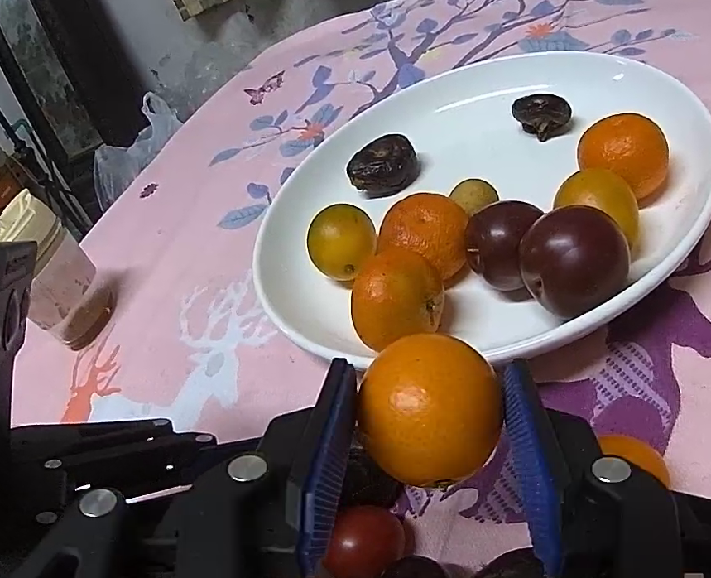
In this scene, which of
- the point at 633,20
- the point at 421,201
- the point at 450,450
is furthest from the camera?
the point at 633,20

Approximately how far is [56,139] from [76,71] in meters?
0.433

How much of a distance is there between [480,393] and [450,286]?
4.92 inches

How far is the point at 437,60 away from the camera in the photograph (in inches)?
17.09

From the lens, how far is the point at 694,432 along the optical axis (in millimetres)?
141

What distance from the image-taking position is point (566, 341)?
6.22 inches

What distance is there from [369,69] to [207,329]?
31.9 cm

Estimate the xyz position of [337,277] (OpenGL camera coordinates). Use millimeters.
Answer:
(-9, 6, -263)

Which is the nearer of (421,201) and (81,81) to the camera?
(421,201)

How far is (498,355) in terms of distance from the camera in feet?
0.537

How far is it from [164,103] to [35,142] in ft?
3.414

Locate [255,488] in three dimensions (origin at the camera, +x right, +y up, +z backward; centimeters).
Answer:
(-1.7, -3.3, -7.8)

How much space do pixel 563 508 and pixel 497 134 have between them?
27.5 cm

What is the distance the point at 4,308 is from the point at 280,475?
0.360 ft

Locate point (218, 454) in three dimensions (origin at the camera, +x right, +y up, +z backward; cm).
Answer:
(-5.3, -6.2, -18.2)

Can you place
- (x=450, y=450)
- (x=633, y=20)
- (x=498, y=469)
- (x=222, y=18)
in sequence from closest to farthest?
(x=450, y=450)
(x=498, y=469)
(x=633, y=20)
(x=222, y=18)

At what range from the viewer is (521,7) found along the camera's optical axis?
17.55 inches

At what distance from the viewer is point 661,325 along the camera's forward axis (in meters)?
0.173

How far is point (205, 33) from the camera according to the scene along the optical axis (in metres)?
1.333

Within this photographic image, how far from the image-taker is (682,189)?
7.75 inches

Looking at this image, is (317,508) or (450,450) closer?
(317,508)

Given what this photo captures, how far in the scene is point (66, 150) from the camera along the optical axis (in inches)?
66.58

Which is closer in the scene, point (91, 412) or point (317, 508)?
point (317, 508)
